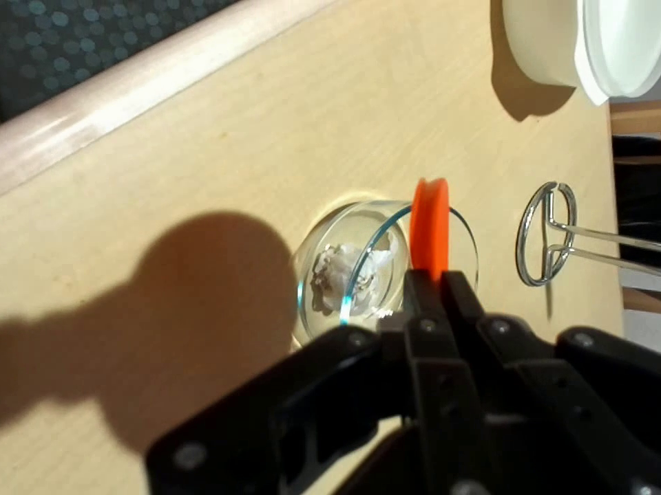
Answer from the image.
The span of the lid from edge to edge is 1.3 cm.
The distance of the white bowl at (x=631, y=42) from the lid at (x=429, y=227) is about 50.5 cm.
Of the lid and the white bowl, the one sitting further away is the white bowl.
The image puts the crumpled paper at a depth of 39.0 cm.
